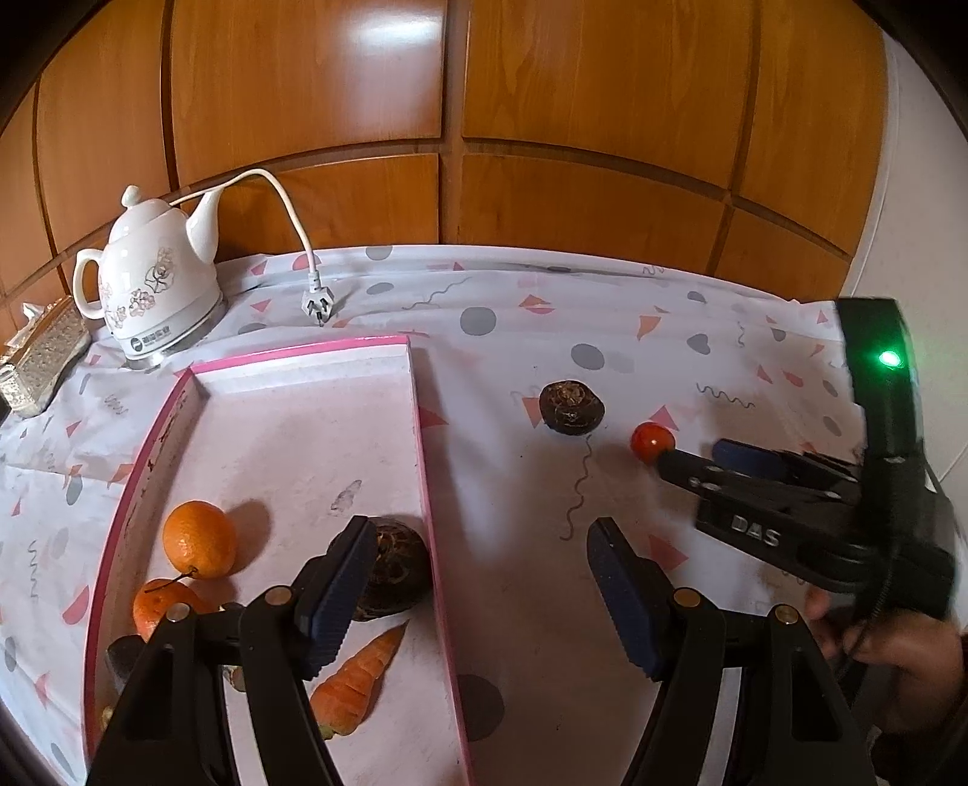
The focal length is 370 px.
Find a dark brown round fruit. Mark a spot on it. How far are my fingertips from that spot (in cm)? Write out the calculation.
Where the fingertips would meet: at (480, 518), depth ~ 13.1 cm
Dark brown round fruit: at (573, 410), depth ~ 23.5 cm
Ahead = object depth - fingertip depth = 23.5 - 13.1 = 10.4 cm
Right of the fingertips ~ 6.0 cm
Down from the fingertips ~ -4.2 cm
Total distance = sqrt(ahead**2 + right**2 + down**2) = sqrt(10.4**2 + 6.0**2 + (-4.2)**2) = 12.7 cm
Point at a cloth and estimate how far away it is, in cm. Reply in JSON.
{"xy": [707, 358], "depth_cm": 32.6}
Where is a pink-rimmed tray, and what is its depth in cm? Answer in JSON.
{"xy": [297, 440], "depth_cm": 21.6}
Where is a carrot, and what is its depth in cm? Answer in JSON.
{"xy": [340, 699], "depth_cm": 10.3}
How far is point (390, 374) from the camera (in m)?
0.26
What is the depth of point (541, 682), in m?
0.13
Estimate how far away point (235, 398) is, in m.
0.24
